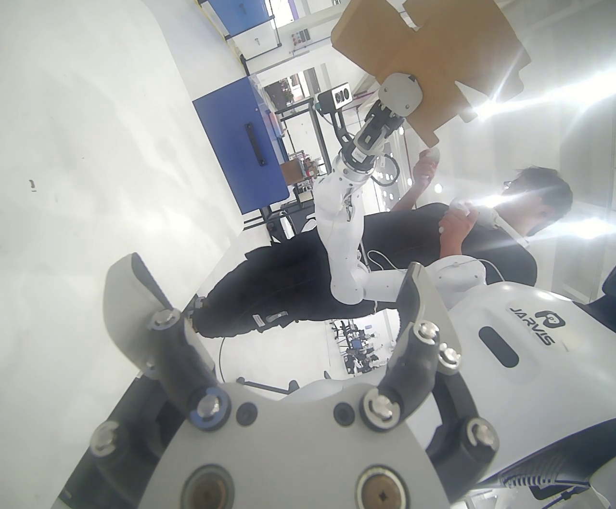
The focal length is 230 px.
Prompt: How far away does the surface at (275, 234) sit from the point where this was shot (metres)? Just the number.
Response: 3.57

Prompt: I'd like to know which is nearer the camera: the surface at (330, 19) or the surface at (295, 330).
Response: surface at (295, 330)

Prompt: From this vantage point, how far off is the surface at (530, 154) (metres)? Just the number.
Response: 3.89

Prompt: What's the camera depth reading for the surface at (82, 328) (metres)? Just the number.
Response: 0.20

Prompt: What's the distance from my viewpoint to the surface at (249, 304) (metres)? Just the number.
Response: 0.90

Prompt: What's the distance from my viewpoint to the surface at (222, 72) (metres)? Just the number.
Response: 3.57

